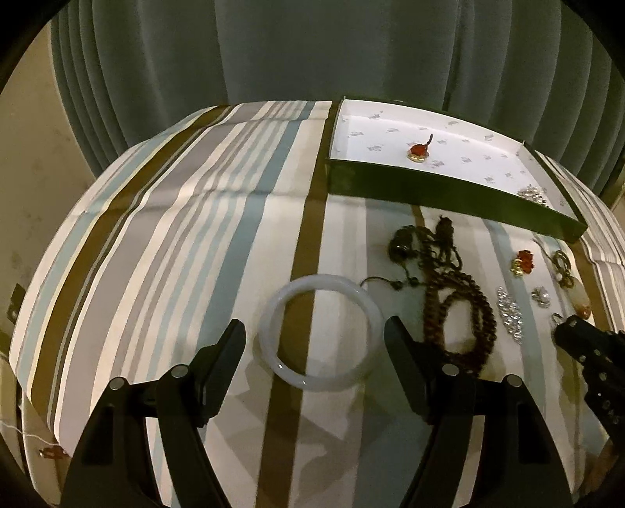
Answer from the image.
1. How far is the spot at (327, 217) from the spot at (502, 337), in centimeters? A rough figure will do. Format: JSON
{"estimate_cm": 16}
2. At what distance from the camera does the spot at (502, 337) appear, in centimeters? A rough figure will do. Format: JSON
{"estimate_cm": 12}
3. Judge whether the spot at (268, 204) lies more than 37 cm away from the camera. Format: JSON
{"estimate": false}
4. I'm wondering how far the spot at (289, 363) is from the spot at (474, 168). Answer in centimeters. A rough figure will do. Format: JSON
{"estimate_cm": 30}
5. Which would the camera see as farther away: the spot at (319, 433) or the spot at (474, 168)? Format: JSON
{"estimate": "spot at (474, 168)"}
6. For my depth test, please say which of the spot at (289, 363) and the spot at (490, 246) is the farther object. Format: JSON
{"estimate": "spot at (490, 246)"}
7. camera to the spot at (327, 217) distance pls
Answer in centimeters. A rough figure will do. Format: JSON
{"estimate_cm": 18}
